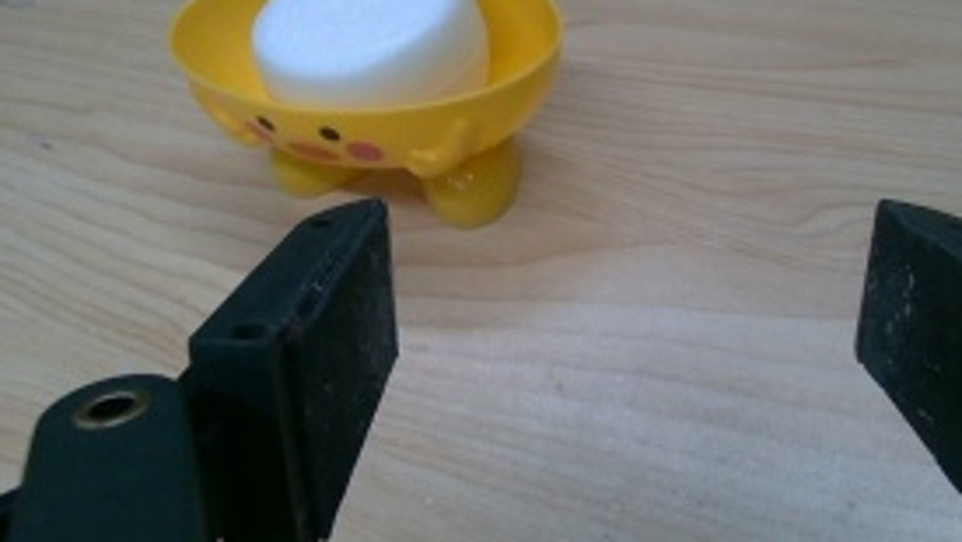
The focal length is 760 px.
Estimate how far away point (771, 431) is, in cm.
18.5
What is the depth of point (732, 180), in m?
0.24
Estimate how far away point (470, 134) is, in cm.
20.2
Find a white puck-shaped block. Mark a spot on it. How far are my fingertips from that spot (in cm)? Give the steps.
Where the fingertips would meet: at (625, 267), depth ≈ 11.2 cm
White puck-shaped block: at (369, 22), depth ≈ 20.7 cm
Forward = object depth - fingertip depth = 20.7 - 11.2 = 9.5 cm
Right of the fingertips ≈ -6.2 cm
Down from the fingertips ≈ -6.1 cm
Straight-line distance = sqrt(forward^2 + right^2 + down^2) = sqrt(9.5^2 + (-6.2)^2 + (-6.1)^2) = 12.9 cm
